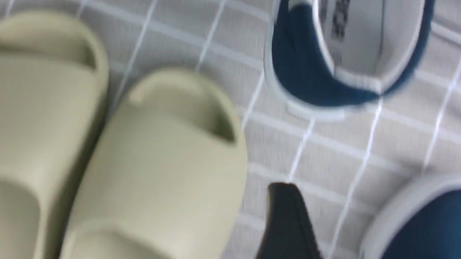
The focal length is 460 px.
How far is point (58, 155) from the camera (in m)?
0.268
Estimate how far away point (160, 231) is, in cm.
25.7
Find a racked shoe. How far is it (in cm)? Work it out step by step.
Position in the image: (353, 16)
Endpoints: (274, 7), (430, 25)
Apparent span = √((430 − 274)² + (25 − 7)²) = 157 px
True span ≈ 7.5 cm
Distance from the camera = focal length × true span / apparent span = 460 × 7.5 / 157 = 22.0 cm
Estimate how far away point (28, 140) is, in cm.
26.1
